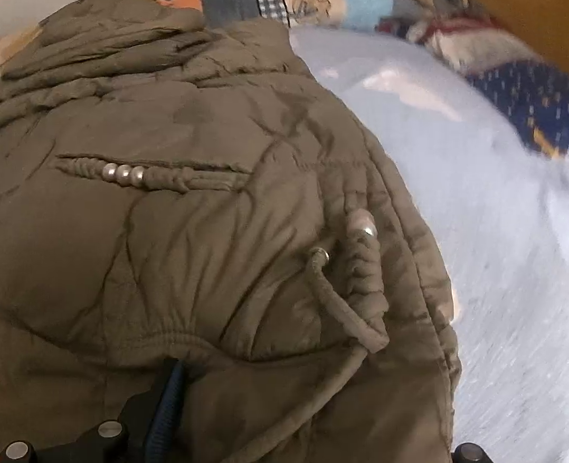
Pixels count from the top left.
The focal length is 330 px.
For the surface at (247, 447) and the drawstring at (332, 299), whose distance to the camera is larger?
drawstring at (332, 299)
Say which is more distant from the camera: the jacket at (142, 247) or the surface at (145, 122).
surface at (145, 122)
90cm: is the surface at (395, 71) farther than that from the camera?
No
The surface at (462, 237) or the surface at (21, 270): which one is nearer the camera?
surface at (21, 270)
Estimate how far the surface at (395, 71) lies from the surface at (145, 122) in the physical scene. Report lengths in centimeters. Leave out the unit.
37.9
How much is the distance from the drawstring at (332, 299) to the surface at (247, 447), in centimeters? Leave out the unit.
4.8
